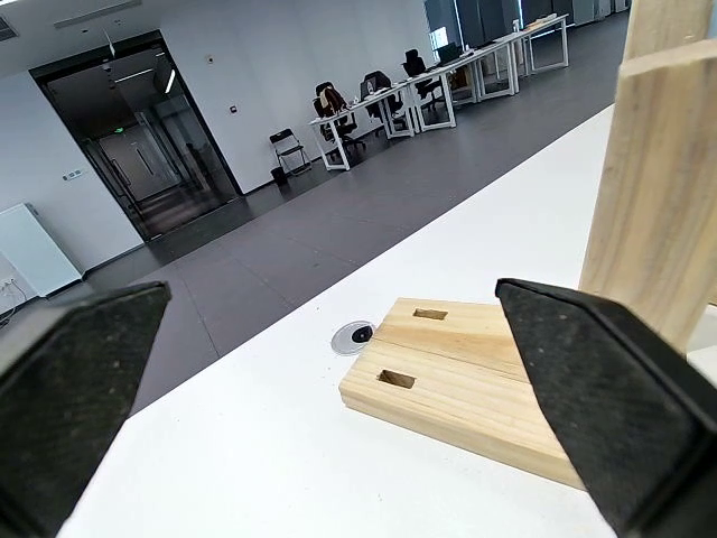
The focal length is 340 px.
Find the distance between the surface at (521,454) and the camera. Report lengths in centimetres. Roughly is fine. 22 cm
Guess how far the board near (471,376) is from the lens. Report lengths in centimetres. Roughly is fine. 27 cm
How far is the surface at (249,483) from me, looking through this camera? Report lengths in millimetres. 309 mm
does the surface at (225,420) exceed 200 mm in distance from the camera Yes
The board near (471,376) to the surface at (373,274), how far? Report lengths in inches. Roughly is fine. 12 in
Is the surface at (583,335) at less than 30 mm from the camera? No
